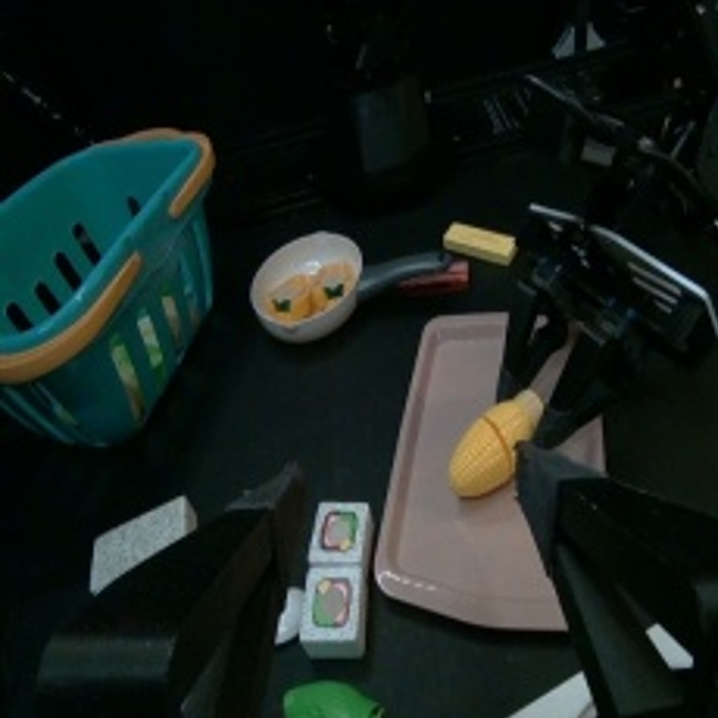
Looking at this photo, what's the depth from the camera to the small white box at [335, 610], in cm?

Close to 28.9 cm.

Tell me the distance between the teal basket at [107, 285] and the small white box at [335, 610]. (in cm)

Just about 25.9 cm.

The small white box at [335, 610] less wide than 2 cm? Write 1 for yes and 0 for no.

0

